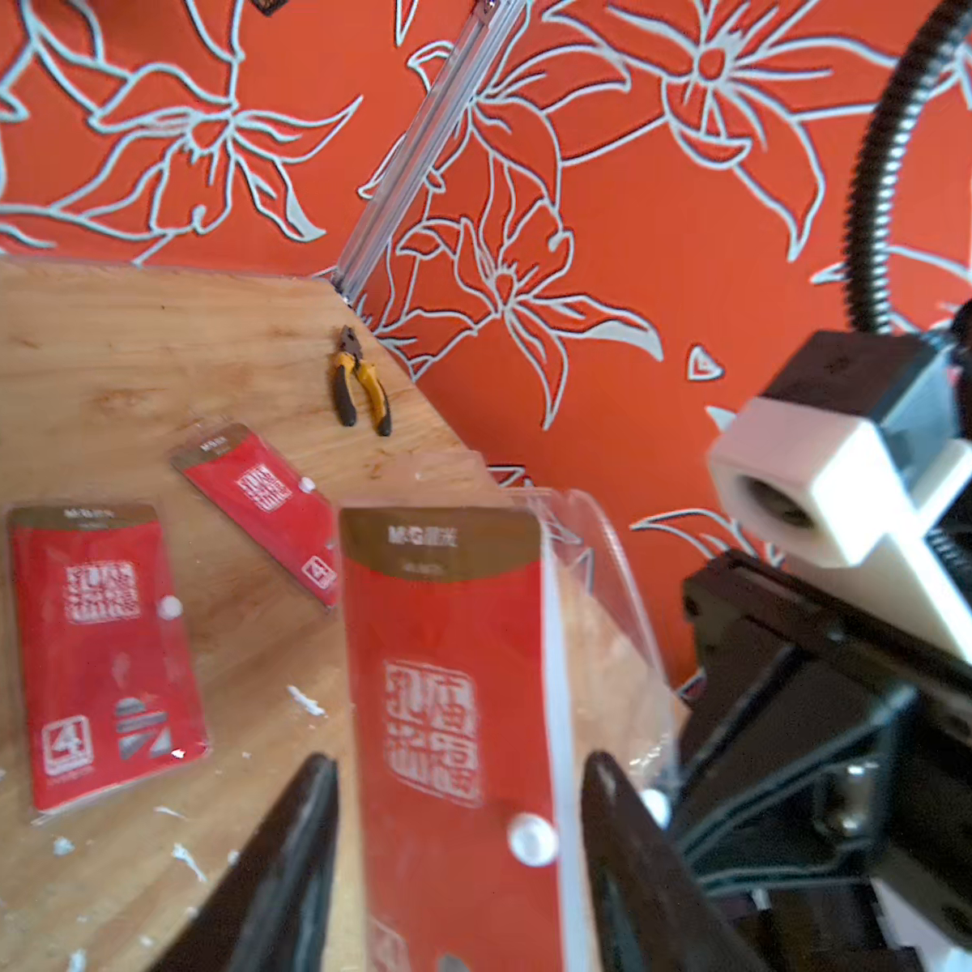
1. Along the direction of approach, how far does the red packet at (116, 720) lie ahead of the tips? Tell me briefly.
Approx. 0.135 meters.
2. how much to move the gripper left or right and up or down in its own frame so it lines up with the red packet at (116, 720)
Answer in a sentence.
It's 0.177 meters to the left and 0.147 meters down.
